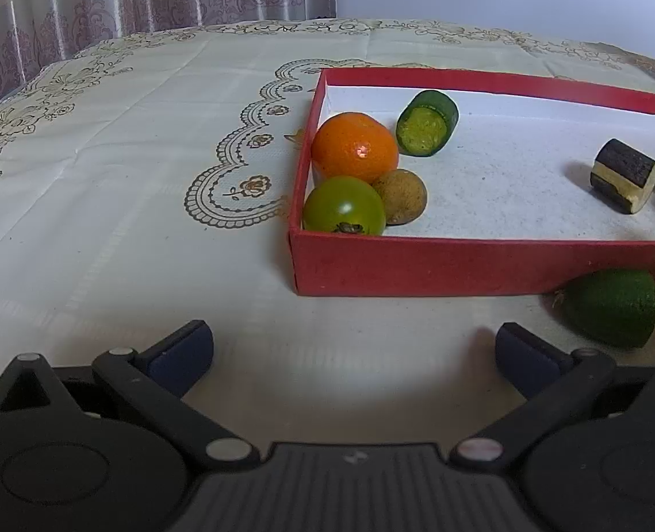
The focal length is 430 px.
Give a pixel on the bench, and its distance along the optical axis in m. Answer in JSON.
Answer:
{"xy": [80, 204], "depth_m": 0.229}

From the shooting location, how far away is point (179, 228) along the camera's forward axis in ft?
0.684

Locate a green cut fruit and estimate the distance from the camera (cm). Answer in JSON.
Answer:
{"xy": [612, 307], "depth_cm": 13.5}

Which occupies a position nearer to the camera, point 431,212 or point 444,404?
point 444,404

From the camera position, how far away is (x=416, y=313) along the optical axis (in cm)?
16.4

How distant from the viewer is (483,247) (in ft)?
0.473

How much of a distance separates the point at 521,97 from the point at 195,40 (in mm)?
421

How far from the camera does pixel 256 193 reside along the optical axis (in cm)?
22.9

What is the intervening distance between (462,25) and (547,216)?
1.534 feet

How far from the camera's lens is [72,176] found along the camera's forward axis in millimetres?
253

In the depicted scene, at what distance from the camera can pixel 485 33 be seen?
1.666ft

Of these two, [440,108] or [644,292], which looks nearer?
[644,292]

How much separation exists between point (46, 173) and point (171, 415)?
0.891 ft

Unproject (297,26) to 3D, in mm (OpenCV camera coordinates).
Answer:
(-47, -329, 525)

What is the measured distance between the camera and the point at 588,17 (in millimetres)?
819

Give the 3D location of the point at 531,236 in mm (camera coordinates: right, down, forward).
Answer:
(99, -13, 193)

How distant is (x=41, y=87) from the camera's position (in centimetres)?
42.9

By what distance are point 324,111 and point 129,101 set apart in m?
0.205

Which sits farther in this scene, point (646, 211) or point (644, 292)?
point (646, 211)
